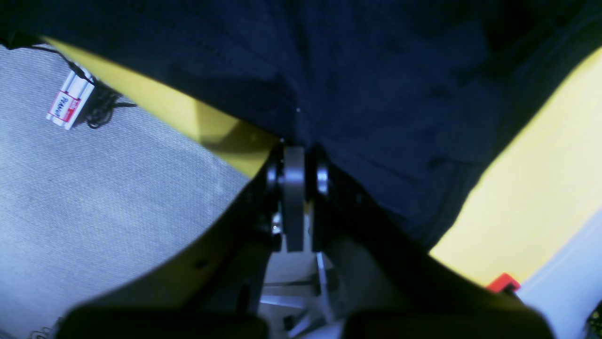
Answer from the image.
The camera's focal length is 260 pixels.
With pixel <485, 124> set to zero depth, pixel <81, 167> sits at 66.9 cm.
The range from the camera to pixel <75, 196> is 86.8 cm.
Along the camera's viewing axis, pixel <47, 152> is 78.8 cm out.
A straight line from pixel <485, 124> to pixel <75, 196> would be 113.9 cm long.
